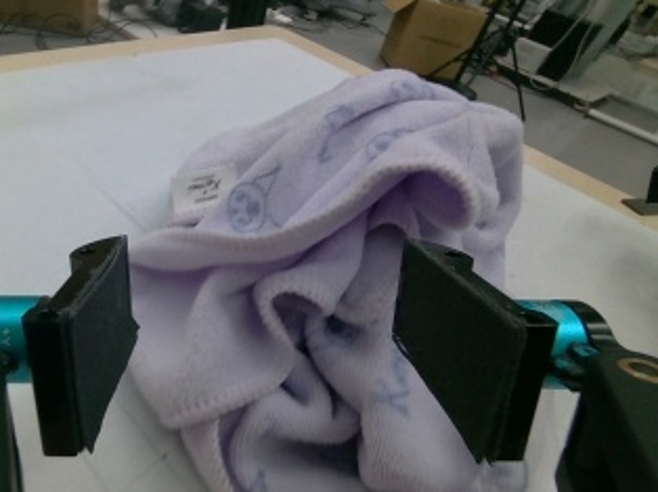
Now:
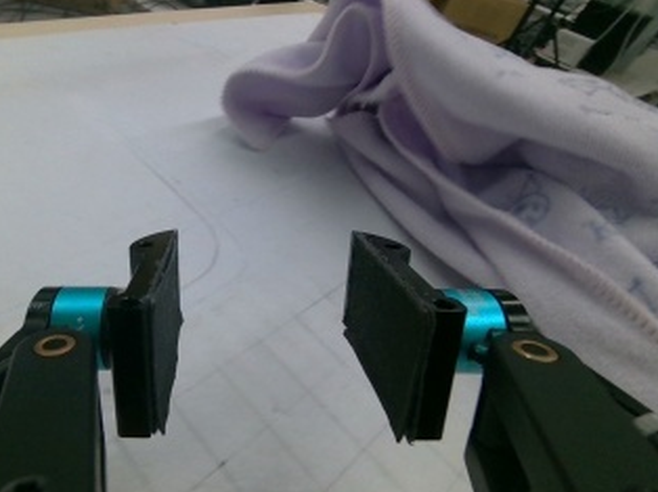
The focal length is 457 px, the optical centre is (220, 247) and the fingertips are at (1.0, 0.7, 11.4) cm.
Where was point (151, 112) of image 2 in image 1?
[112, 144]
